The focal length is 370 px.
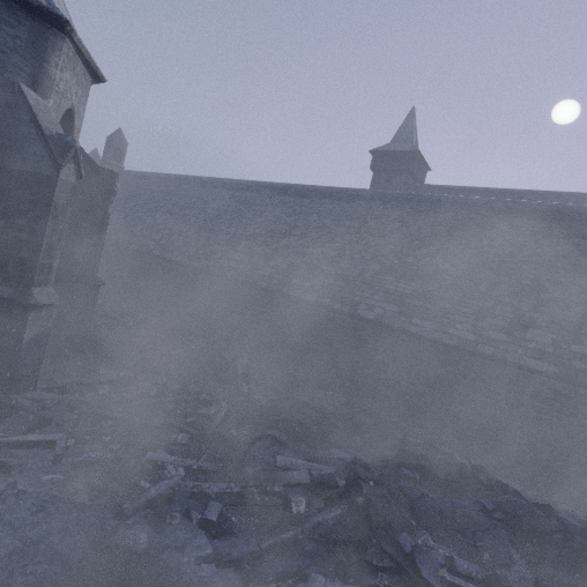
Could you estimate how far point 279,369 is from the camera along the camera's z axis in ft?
44.9

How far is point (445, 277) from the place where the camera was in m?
13.6

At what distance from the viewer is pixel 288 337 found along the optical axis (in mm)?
14821

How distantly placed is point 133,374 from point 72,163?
5.25 metres

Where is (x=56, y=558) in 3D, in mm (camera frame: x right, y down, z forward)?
(-2826, 3118, 4571)

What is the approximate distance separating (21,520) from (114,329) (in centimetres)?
884

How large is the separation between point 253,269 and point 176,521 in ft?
38.8

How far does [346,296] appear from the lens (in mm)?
13967

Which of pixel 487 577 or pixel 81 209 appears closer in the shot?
pixel 487 577

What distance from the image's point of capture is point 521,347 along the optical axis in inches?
427

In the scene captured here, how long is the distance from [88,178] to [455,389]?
1202 cm

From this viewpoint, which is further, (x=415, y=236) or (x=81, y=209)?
(x=415, y=236)

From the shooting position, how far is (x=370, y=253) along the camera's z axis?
616 inches

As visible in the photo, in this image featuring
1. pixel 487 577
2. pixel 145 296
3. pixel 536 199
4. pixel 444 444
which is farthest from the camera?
pixel 536 199

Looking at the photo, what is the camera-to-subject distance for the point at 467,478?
26.1 ft

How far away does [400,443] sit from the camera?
8.88m

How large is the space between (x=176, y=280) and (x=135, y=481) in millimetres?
13770

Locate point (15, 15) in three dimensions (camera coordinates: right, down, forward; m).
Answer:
(-4.99, -4.99, 6.09)

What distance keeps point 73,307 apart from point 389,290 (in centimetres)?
1022

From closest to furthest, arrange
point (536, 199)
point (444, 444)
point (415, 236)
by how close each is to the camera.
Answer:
point (444, 444) < point (415, 236) < point (536, 199)

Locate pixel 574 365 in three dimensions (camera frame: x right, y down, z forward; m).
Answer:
(7.35, 1.84, 10.11)

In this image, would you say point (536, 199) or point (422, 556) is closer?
point (422, 556)

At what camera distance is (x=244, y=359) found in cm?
1356
